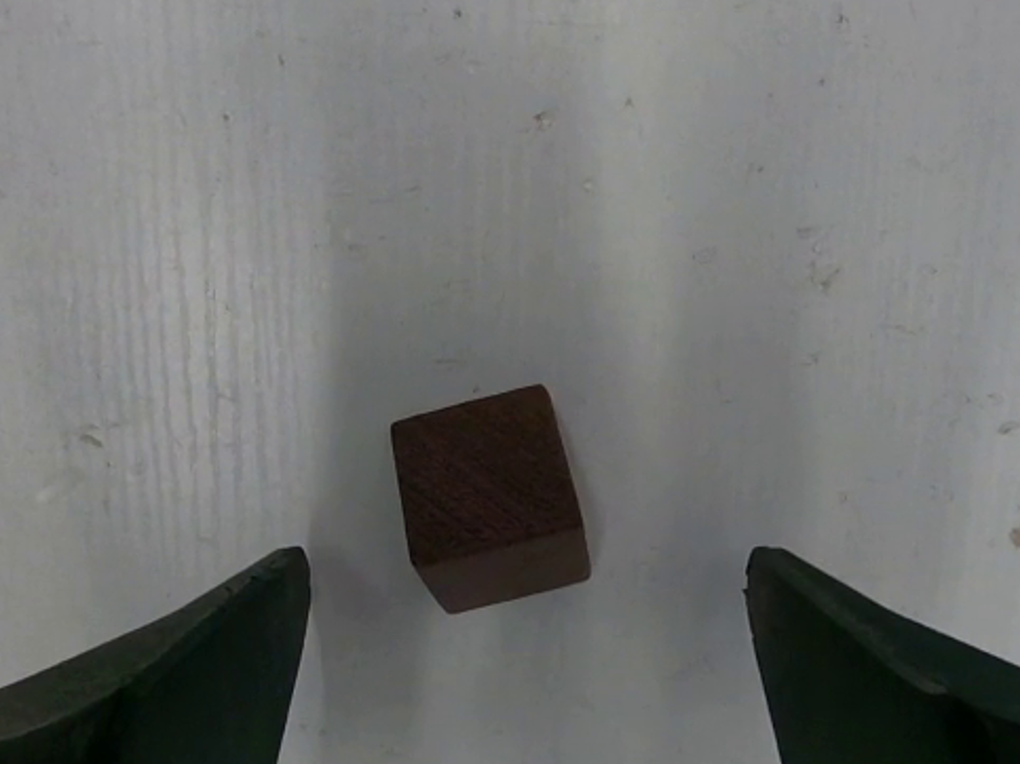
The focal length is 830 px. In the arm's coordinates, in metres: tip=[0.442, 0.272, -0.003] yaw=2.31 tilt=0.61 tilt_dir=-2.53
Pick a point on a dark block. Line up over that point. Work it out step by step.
Dark block: pixel (488, 492)
Spot straight below the gripper: (533, 545)
Error right in the image ≈ -0.008 m
Error up in the image ≈ 0.012 m
Image right, in the arm's axes = (cos(yaw), sin(yaw)) = (cos(2.31), sin(2.31)) = (-0.674, 0.739)
Image up, in the arm's axes = (-sin(yaw), cos(yaw)) = (-0.739, -0.674)
Move = error right * image right + error up * image up = -0.008 * (-0.674, 0.739) + 0.012 * (-0.739, -0.674) = (-0.003, -0.014) m
Target = tip + move = (0.442, 0.272) + (-0.003, -0.014) = (0.439, 0.258) m
Distance to move = sqrt((-0.003)^2 + (-0.014)^2) = 0.014 m
Lined up before moving (within 0.02 m)? 0.014 < 0.02, so yes
